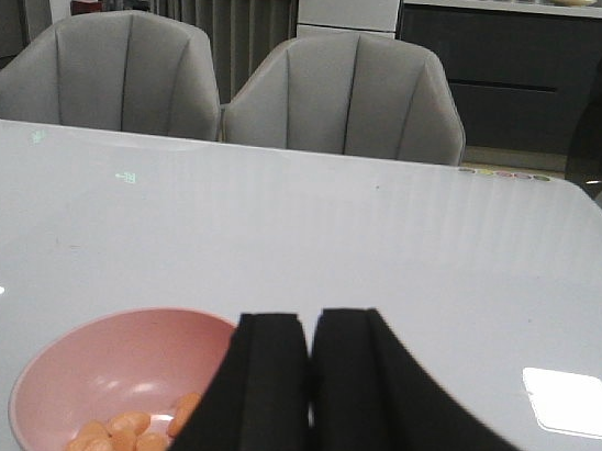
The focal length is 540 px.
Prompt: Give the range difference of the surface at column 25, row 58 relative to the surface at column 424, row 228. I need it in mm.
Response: 482 millimeters.

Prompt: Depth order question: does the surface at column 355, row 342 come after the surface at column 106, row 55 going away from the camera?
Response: Nope.

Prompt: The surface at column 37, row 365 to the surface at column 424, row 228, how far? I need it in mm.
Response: 453 millimeters.

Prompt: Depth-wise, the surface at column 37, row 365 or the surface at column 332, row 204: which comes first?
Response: The surface at column 37, row 365.

